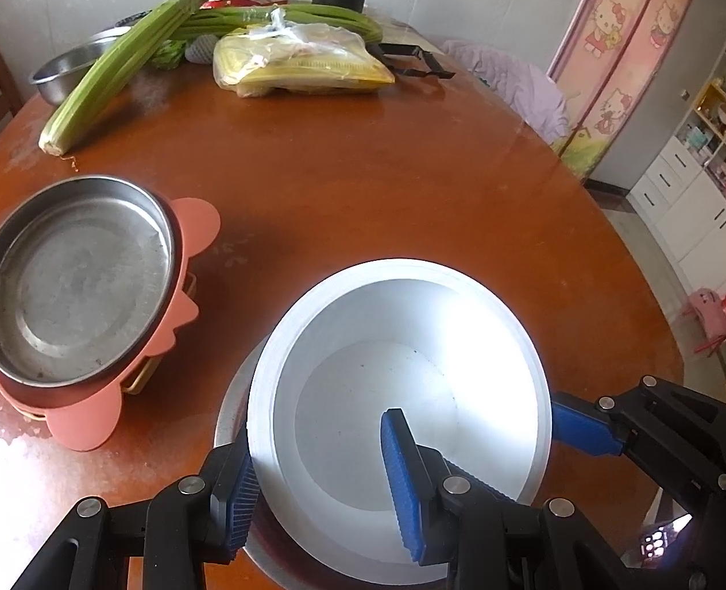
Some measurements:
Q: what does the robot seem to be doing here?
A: it seems to be gripping a round white container to pick it up or put it down.
Q: Which one is farther, camera-wise: the white bowl at column 346, row 412 or the salmon-coloured mat at column 199, row 220?
A: salmon-coloured mat
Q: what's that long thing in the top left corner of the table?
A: it's a long, ridged green vegetable that looks like a gourd.
Q: Between the white bowl at column 346, row 412 and point column 136, row 449, what's the distance (centimetres)? Digits only.
A: 11.8
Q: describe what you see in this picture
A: black and blue grippers are at a white bowl-like container on a reddish-brown table, with a metal dish on a pinkish mat to the left and vegetables and a plastic bag at the back.
Q: At what distance from the camera does the round wooden table at column 394, row 192 appear (centimetres)? Digits only.
A: 30.5
